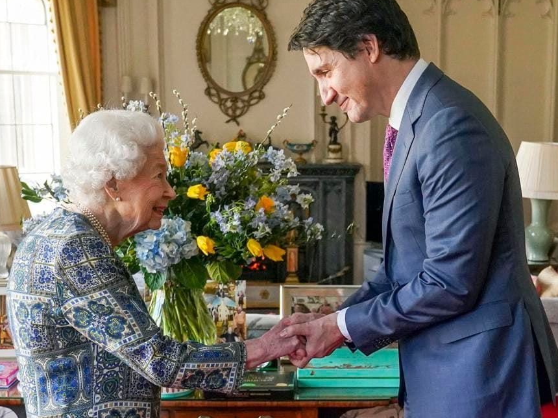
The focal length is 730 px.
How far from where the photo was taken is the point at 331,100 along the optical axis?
5.86ft

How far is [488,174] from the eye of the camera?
150 cm

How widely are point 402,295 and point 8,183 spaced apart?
3.09m

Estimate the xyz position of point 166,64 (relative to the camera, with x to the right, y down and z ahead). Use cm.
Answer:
(-107, -138, 696)

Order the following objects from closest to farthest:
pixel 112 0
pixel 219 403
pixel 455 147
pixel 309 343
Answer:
pixel 455 147
pixel 309 343
pixel 219 403
pixel 112 0

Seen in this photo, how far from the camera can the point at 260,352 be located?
1741mm

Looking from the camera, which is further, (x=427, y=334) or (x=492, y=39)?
(x=492, y=39)

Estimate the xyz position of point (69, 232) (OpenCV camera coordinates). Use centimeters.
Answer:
(-44, 5, 154)

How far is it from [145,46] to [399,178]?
18.6ft

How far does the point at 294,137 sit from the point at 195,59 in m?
1.20

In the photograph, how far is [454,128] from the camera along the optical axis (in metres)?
1.52

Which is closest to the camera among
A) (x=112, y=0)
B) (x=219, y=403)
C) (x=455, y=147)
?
(x=455, y=147)

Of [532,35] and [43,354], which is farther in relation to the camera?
[532,35]

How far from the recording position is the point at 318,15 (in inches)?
65.1

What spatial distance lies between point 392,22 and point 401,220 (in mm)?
438

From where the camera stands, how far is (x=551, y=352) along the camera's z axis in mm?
1714

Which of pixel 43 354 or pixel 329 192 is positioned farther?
pixel 329 192

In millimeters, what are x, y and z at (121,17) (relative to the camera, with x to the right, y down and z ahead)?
(-1466, -1776, 6792)

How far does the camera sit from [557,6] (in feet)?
23.4

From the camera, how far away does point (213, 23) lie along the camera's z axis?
6935 mm

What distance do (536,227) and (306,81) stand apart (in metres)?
2.76

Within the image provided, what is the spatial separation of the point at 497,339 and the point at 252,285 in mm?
5261

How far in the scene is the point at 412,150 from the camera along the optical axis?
62.9 inches
